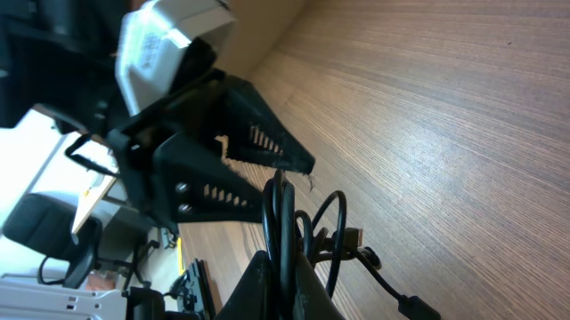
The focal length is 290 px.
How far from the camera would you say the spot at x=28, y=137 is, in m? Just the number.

2.21

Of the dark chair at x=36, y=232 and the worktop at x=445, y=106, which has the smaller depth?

worktop

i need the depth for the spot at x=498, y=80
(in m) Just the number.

0.35

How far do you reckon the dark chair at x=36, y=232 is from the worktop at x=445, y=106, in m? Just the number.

2.94

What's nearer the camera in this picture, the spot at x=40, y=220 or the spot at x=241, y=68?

spot at x=241, y=68

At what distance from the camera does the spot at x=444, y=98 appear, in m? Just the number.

0.39

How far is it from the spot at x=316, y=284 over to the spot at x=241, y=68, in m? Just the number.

0.84

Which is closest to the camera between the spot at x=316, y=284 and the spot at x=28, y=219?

spot at x=316, y=284

